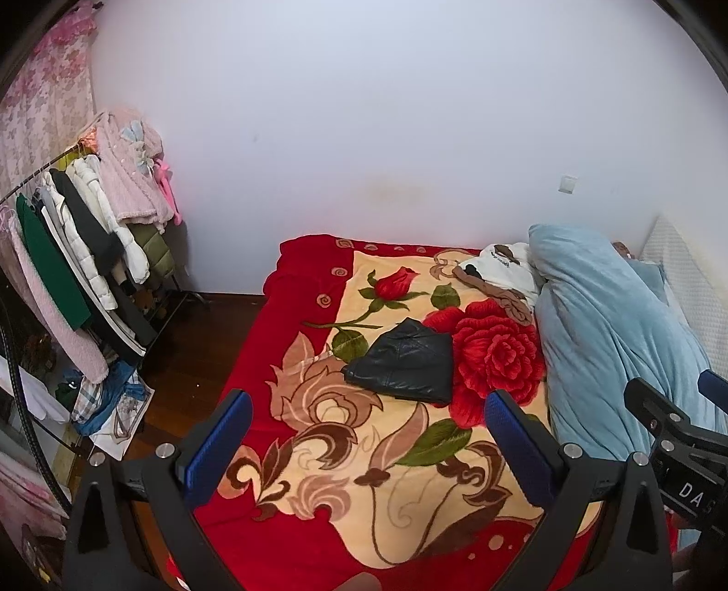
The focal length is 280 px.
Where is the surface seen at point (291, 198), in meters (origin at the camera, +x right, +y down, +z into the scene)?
(-0.330, -0.447, 1.214)

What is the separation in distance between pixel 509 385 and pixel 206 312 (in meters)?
1.743

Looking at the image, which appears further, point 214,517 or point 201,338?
point 201,338

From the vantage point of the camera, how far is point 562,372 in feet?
1.994

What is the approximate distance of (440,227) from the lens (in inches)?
48.33

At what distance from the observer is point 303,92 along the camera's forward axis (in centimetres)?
86.6

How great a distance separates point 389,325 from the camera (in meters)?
0.953

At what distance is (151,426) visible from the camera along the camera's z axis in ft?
3.449

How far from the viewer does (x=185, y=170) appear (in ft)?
3.678

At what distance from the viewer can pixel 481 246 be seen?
49.55 inches

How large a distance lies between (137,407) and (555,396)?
1.850m

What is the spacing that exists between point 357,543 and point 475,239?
49.43 inches

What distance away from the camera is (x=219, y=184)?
117.9cm

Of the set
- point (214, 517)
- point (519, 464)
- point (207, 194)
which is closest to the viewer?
point (519, 464)

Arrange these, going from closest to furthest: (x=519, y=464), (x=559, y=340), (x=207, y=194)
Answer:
(x=519, y=464)
(x=559, y=340)
(x=207, y=194)

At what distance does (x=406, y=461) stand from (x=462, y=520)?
0.210 m

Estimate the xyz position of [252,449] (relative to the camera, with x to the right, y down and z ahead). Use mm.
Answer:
(-296, 403, 625)

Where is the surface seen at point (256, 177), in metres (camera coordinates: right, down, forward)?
(-0.487, -0.545, 1.147)

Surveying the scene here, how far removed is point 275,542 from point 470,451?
20.83 inches

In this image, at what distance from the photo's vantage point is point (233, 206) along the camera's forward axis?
1.266m

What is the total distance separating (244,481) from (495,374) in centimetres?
77.2

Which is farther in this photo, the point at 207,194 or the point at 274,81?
the point at 207,194

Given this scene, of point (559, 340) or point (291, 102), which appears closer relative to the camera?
point (559, 340)
